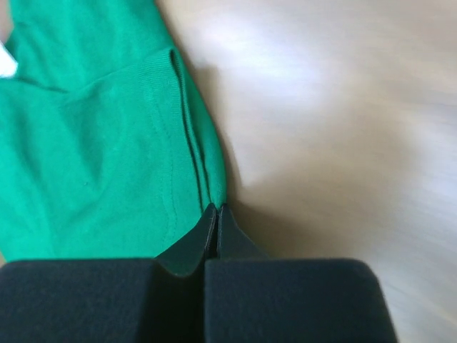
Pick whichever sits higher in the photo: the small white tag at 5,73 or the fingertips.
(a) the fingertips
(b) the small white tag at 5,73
b

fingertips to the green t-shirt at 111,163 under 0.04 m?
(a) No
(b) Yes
a

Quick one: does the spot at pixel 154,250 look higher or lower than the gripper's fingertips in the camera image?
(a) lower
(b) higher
a

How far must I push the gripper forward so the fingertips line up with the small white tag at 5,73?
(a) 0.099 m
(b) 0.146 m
a

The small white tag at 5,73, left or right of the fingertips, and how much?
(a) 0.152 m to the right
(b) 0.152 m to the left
b

